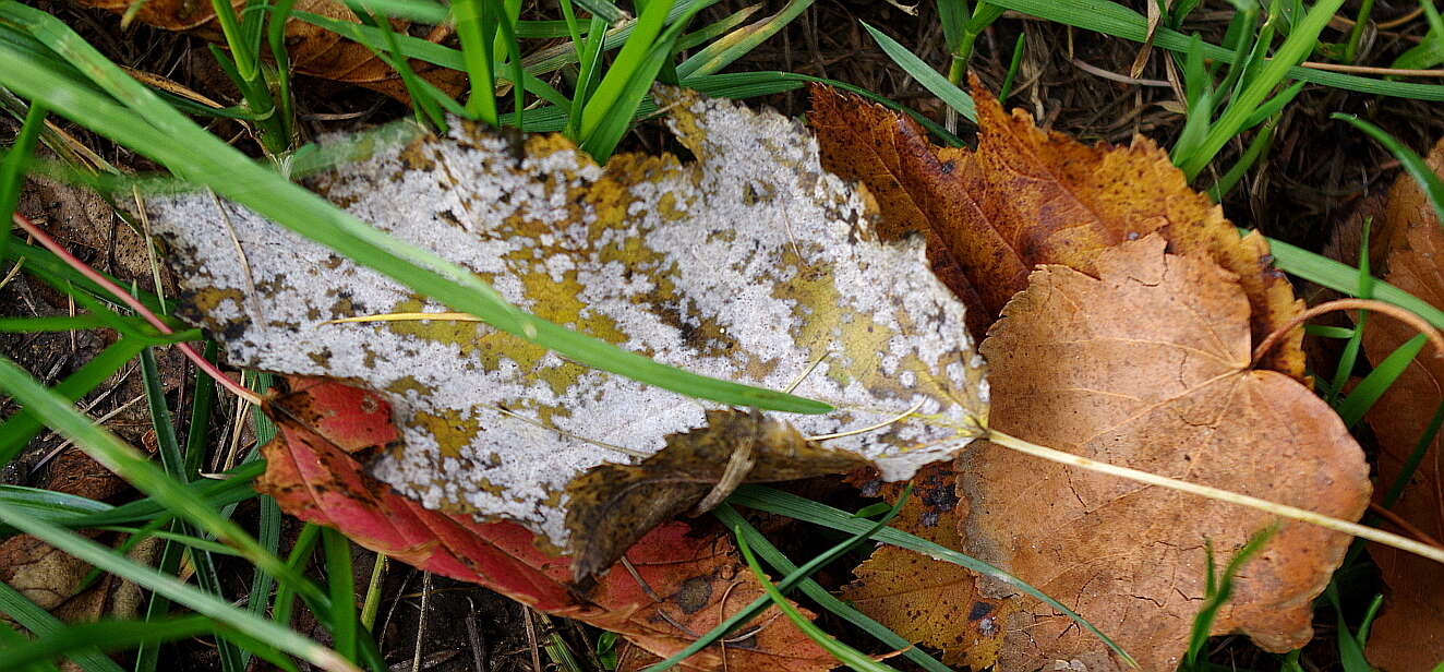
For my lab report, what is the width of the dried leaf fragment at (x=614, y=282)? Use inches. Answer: 1.7
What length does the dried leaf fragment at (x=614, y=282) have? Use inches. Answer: 2.8
